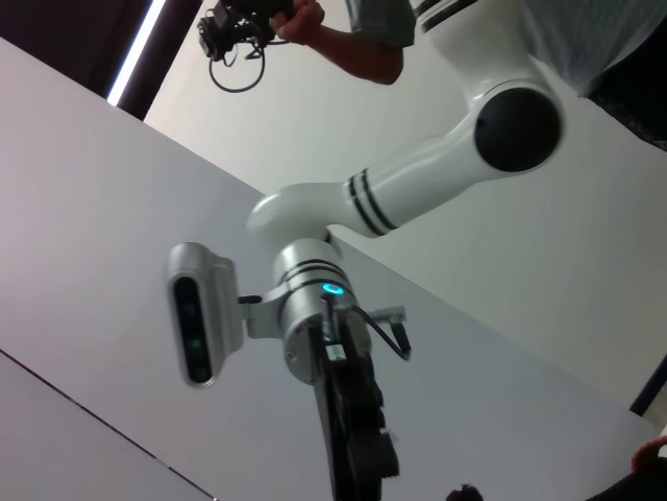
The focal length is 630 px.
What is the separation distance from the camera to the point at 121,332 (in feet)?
3.138

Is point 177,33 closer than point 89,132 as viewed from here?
No

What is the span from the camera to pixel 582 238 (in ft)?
6.055

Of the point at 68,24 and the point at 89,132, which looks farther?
the point at 68,24

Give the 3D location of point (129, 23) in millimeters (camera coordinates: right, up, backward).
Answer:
(-922, 1077, -3006)

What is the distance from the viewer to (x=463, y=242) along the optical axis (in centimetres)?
187.6

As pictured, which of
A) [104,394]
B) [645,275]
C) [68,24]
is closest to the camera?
[104,394]

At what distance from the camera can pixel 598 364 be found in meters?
1.841

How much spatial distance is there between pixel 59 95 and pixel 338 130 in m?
1.036

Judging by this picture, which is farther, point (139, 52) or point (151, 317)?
point (139, 52)

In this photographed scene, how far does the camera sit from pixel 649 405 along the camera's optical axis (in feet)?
6.526

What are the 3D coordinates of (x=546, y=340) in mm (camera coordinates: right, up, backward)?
(636, -253, -1849)

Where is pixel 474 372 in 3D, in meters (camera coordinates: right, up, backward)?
(0.214, -0.172, -0.921)

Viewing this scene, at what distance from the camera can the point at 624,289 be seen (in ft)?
6.019

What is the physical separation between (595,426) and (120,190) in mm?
786

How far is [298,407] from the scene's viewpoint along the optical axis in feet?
3.042

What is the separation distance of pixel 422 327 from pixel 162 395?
0.395 m

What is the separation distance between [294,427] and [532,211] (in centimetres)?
119.8

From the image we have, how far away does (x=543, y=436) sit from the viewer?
901 millimetres

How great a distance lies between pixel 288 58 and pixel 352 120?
0.282 m

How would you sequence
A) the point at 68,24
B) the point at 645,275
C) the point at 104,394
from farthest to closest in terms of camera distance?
the point at 68,24, the point at 645,275, the point at 104,394

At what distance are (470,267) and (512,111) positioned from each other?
1.327m

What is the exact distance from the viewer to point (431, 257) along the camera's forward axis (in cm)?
188.4
